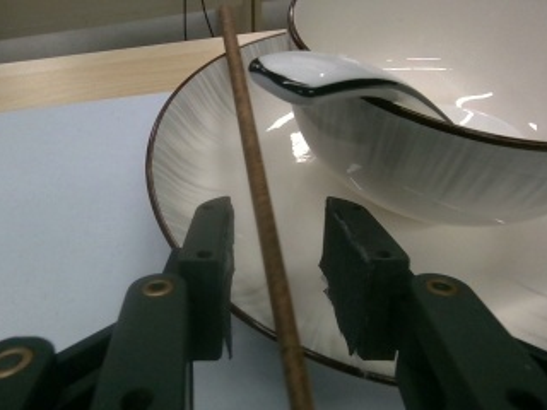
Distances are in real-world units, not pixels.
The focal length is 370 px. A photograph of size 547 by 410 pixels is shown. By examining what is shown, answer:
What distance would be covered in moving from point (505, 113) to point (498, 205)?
0.073 metres

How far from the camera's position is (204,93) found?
0.571 ft

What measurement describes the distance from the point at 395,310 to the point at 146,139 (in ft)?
0.513

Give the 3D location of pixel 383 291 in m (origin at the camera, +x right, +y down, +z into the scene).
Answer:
(0.020, 0.016, 0.070)

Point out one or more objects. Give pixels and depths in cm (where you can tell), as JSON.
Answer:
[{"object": "plate", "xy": [180, 161], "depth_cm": 15.0}, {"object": "chopstick", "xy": [262, 222]}]

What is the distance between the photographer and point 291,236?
0.478 ft

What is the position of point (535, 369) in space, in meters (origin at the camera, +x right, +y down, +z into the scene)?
(0.034, 0.022, 0.051)

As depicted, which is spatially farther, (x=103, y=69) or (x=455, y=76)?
(x=103, y=69)

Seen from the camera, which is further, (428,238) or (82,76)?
(82,76)

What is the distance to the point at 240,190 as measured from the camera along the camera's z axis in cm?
15.9

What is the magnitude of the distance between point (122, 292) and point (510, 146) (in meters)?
0.128

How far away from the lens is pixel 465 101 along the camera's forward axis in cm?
16.2

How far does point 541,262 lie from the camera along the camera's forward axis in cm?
13.9

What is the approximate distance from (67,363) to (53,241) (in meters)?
0.104

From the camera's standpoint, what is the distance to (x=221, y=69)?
182 mm

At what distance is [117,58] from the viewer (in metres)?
0.277

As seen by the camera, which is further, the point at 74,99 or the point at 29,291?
the point at 74,99

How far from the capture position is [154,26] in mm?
1139
